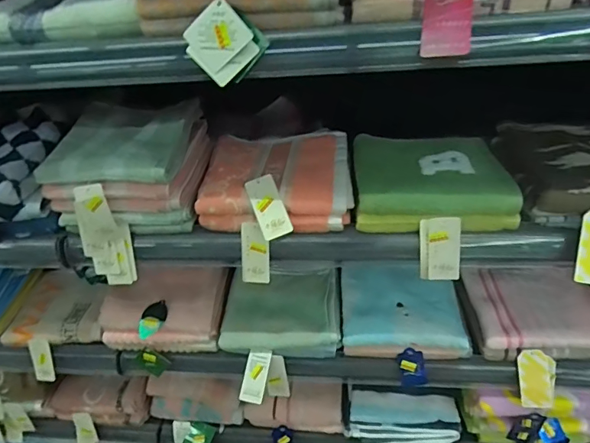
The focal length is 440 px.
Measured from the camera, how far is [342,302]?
716mm

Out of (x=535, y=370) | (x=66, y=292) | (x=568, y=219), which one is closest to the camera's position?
(x=568, y=219)

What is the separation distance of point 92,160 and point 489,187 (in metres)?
0.466

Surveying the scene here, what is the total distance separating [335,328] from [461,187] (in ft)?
0.954

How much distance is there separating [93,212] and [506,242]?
0.495 m

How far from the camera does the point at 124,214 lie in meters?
0.549

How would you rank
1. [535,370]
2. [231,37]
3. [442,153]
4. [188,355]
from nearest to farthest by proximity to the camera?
[231,37]
[442,153]
[535,370]
[188,355]

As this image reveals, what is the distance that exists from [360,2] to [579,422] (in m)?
0.731

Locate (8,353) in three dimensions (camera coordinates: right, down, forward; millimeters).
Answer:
(-513, 237, 788)

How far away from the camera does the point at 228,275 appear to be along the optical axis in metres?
0.772

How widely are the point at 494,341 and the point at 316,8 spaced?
20.38 inches

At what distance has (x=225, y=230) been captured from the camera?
1.845 feet

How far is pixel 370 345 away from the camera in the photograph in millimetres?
666

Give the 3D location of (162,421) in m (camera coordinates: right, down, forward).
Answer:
(-0.264, 0.398, 0.874)

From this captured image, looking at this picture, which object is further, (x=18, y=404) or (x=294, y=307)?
(x=18, y=404)

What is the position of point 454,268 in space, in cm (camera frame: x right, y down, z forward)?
(19.0, 5.6, 52.4)

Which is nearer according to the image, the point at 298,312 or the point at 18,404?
the point at 298,312

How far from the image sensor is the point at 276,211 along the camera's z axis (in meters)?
0.522

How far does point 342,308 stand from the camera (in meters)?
0.706

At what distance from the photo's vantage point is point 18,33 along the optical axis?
45.1 cm

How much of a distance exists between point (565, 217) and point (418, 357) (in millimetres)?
292

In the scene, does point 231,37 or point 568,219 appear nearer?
point 231,37

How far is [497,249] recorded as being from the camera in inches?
20.73
